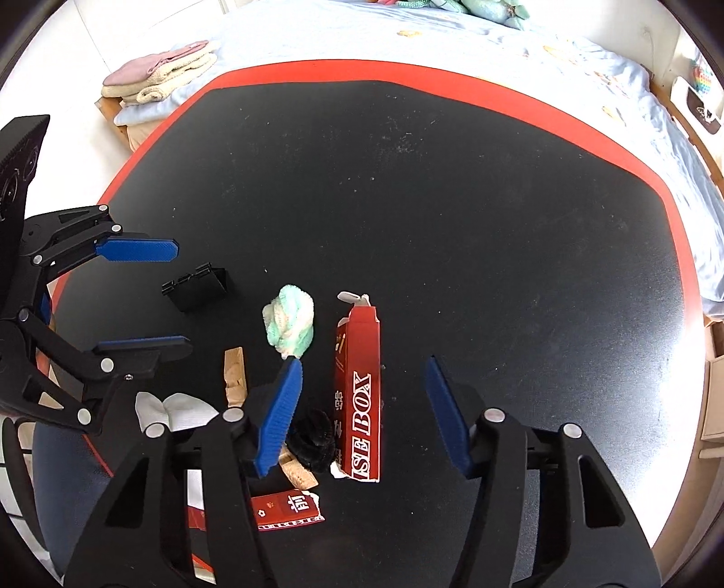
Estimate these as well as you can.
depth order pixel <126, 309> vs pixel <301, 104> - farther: pixel <301, 104>
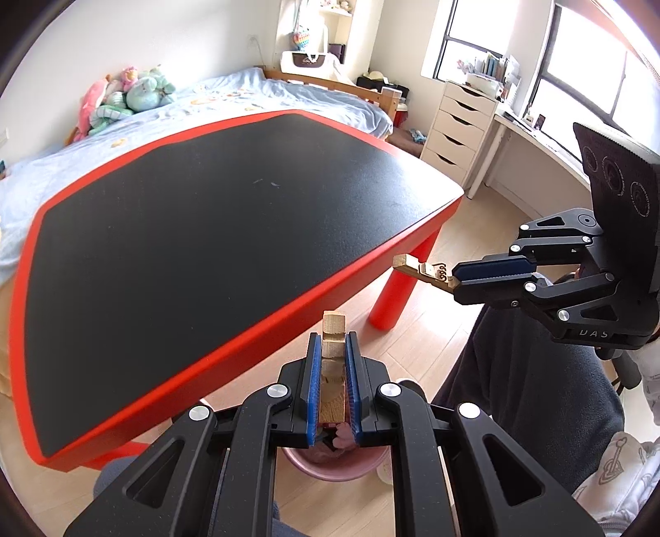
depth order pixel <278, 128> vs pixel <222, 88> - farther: pixel <222, 88>
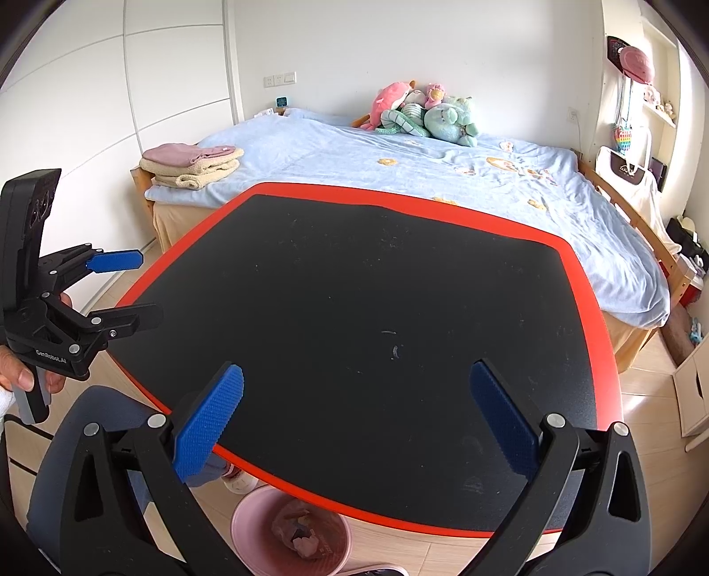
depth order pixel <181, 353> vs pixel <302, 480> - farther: pixel <181, 353>
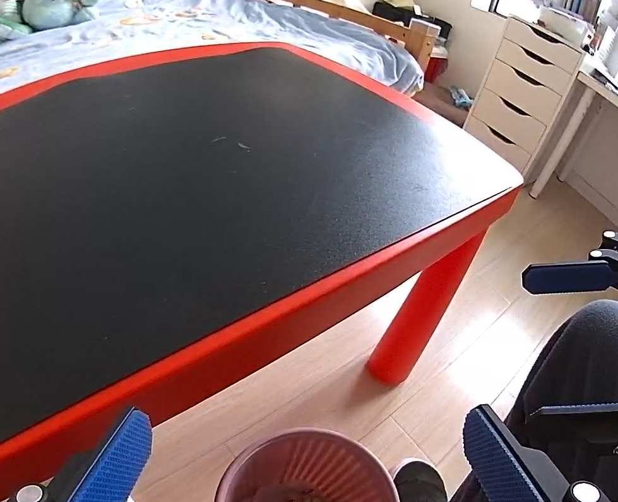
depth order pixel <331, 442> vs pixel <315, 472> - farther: pixel <315, 472>
